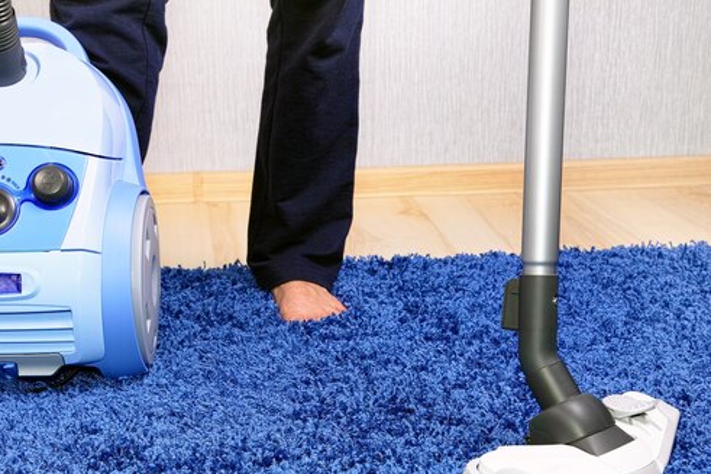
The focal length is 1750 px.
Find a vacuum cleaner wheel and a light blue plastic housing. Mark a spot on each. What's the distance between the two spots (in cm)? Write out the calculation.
Vacuum cleaner wheel: pixel (145, 277), depth ≈ 182.6 cm
Light blue plastic housing: pixel (31, 242), depth ≈ 174.4 cm
Gap across the image ≈ 11.4 cm
Depth gap = 182.6 - 174.4 = 8.2 cm
Distance = √(gap across the image² + depth gap²) = √(11.4² + 8.2²) = 14.0 cm
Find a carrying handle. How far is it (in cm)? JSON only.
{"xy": [48, 35], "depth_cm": 187.2}
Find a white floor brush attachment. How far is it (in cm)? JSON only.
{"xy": [571, 466], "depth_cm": 149.6}
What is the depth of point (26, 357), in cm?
177.5
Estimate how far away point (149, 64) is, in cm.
199.0
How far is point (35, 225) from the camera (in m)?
1.749
